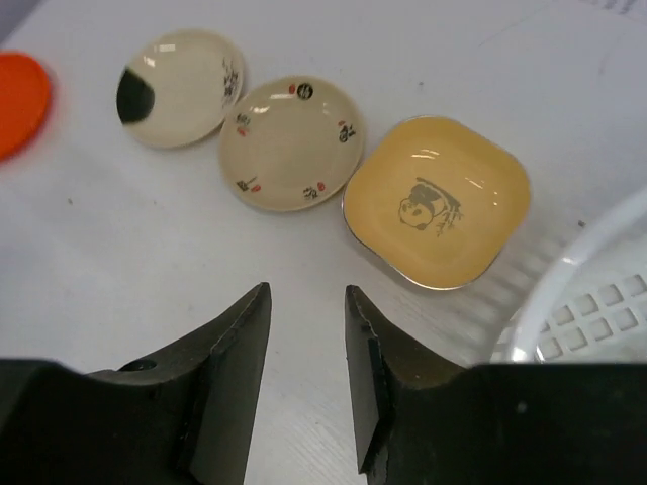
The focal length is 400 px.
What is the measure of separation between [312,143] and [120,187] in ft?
0.725

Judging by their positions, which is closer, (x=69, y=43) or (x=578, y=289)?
(x=578, y=289)

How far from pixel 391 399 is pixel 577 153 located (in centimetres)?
39.3

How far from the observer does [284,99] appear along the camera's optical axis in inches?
16.76

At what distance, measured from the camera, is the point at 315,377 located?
1.171 ft

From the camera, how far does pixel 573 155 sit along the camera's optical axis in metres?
0.367

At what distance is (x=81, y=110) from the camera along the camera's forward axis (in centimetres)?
47.5

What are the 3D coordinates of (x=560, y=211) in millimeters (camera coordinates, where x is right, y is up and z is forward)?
(215, 34, 356)

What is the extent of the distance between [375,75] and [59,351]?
440 mm

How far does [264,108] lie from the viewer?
0.428m

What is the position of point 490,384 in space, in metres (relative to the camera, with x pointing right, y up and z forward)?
(0.016, -0.013, 0.038)

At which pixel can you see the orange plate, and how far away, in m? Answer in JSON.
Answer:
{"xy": [15, 86], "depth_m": 0.489}

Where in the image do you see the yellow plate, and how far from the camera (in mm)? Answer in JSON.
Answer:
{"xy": [440, 202], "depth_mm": 375}

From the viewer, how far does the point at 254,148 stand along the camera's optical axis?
1.379 feet

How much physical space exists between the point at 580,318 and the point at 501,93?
227 millimetres

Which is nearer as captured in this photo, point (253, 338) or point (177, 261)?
point (253, 338)

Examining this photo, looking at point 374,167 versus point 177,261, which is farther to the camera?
point 177,261

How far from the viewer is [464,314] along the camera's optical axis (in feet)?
1.145

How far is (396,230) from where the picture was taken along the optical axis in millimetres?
375
